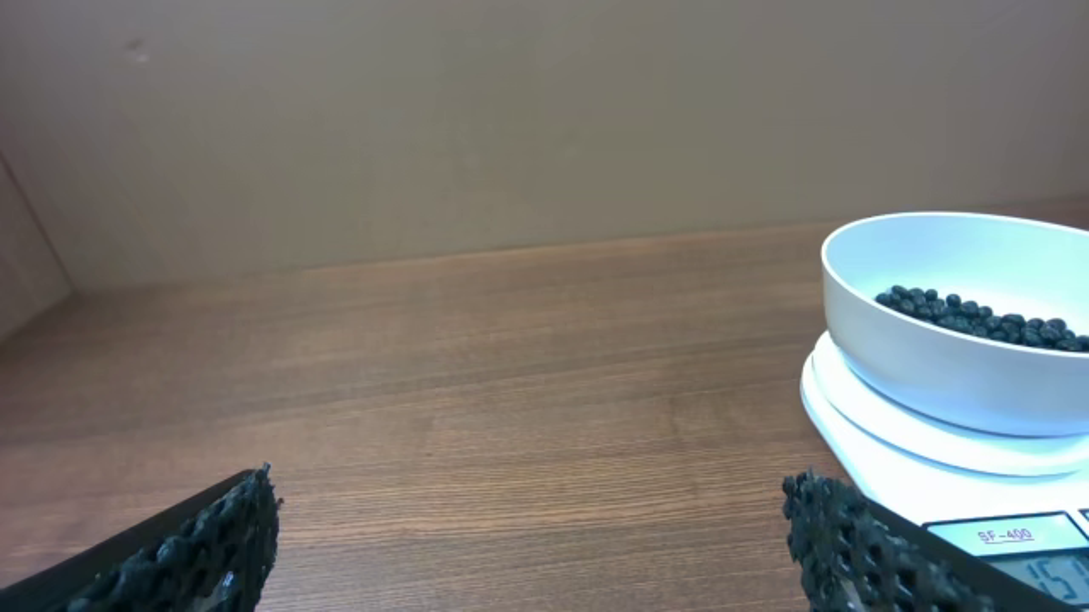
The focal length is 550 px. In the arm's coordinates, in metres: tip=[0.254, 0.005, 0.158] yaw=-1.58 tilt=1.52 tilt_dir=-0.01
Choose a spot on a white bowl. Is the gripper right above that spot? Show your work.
White bowl: at (989, 385)
Where the gripper would land: below the picture
Offset right in the picture ≈ 0.188 m
Offset up in the picture ≈ 0.126 m
Picture right, in the arm's axes = (cos(yaw), sin(yaw)) = (cos(-1.58), sin(-1.58)) = (-0.009, -1.000)
Picture up, in the arm's axes = (-sin(yaw), cos(yaw)) = (1.000, -0.009)
Move = offset right × picture right + offset up × picture up = 0.188 × (-0.009, -1.000) + 0.126 × (1.000, -0.009) = (0.124, -0.189) m
Target = tip + move = (0.254, 0.005) + (0.124, -0.189) = (0.378, -0.184) m
Distance to move = √(0.124² + (-0.189)²) = 0.226 m
Lined up (within 0.02 m)? 0.226 ≥ 0.02, so no
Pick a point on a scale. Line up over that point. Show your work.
Scale: at (989, 487)
Where the gripper would land: below the picture
Offset right in the picture ≈ 0.201 m
Offset up in the picture ≈ 0.120 m
Picture right, in the arm's axes = (cos(yaw), sin(yaw)) = (cos(-1.58), sin(-1.58)) = (-0.009, -1.000)
Picture up, in the arm's axes = (-sin(yaw), cos(yaw)) = (1.000, -0.009)
Move = offset right × picture right + offset up × picture up = 0.201 × (-0.009, -1.000) + 0.120 × (1.000, -0.009) = (0.118, -0.202) m
Target = tip + move = (0.254, 0.005) + (0.118, -0.202) = (0.372, -0.197) m
Distance to move = √(0.118² + (-0.202)²) = 0.234 m
Lined up before moving (within 0.02 m)? 0.234 ≥ 0.02, so no
